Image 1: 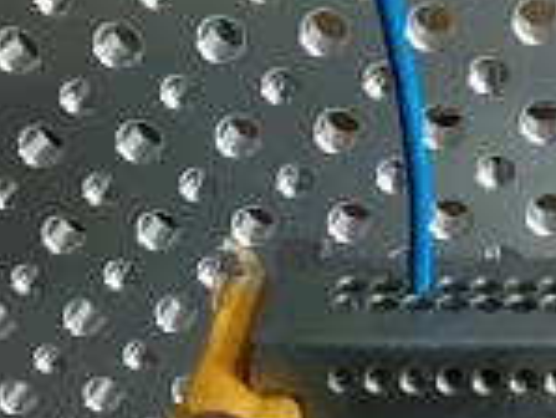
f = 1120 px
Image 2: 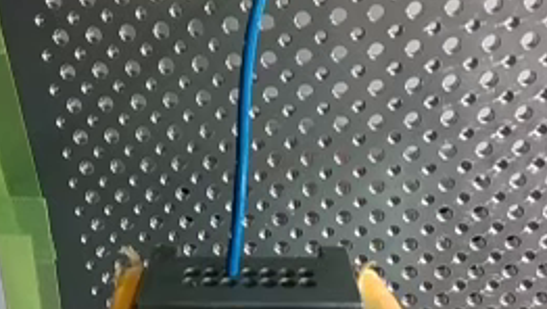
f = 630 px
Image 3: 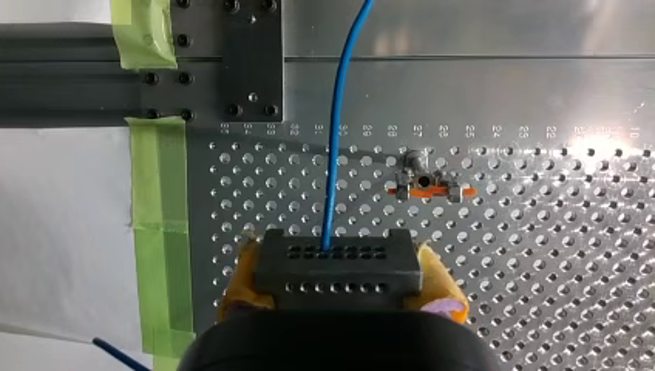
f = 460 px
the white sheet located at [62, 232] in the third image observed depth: 42.5 cm
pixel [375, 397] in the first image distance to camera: 11.8 cm
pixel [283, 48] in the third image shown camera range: 37.1 cm
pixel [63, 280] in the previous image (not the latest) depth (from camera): 42.0 cm
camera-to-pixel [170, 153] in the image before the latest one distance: 38.4 cm
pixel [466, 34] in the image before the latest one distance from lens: 35.3 cm
